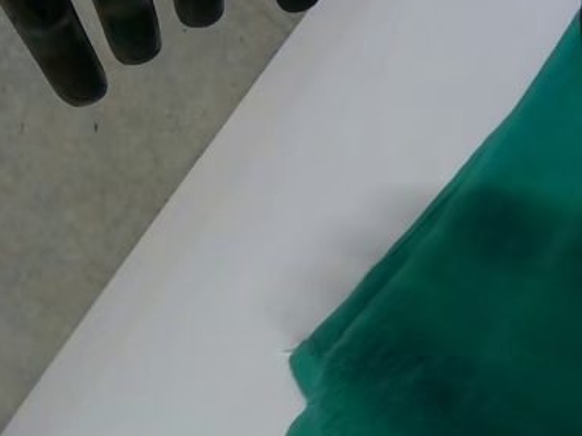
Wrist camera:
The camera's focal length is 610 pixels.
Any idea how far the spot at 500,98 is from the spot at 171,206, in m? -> 0.41
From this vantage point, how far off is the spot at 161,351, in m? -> 0.42
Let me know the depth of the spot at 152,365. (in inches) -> 16
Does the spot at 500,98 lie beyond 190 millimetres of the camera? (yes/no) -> Yes.
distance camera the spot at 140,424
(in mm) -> 377
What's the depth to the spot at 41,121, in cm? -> 58
